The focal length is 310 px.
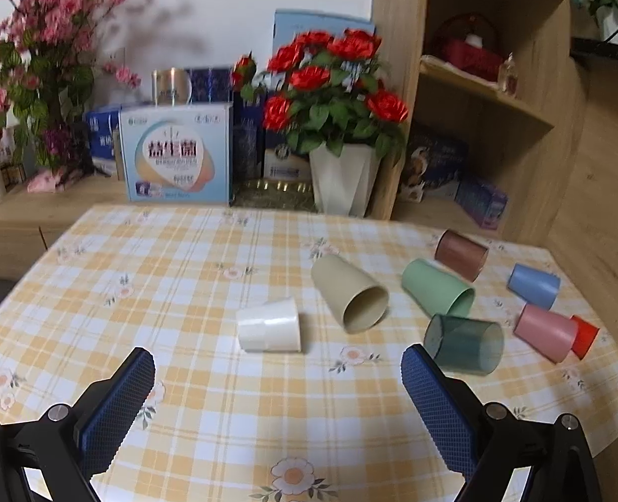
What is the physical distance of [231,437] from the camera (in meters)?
0.246

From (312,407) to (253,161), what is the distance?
0.689 m

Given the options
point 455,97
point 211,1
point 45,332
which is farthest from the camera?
point 455,97

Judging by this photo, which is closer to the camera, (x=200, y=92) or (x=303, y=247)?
(x=303, y=247)

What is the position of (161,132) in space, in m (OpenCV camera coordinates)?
(-0.331, -0.277, 0.609)

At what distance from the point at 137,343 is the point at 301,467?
238 millimetres

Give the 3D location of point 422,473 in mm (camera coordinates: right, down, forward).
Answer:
(120, 217, 230)

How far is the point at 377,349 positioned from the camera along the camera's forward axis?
1.205ft

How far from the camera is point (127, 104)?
80.5 centimetres

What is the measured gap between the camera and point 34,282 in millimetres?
354

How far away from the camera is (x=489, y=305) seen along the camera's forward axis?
1.536ft

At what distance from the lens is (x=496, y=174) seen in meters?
0.808

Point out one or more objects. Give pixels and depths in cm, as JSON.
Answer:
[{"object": "blue-and-white box", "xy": [175, 159], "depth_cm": 65.0}, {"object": "yellow checked table", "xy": [189, 427], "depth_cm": 24.5}]

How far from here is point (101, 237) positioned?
19.29 inches

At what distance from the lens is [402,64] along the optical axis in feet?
1.718

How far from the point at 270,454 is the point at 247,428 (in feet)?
0.118

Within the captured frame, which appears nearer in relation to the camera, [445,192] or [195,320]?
[195,320]

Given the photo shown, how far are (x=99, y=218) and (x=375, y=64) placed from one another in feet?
2.104
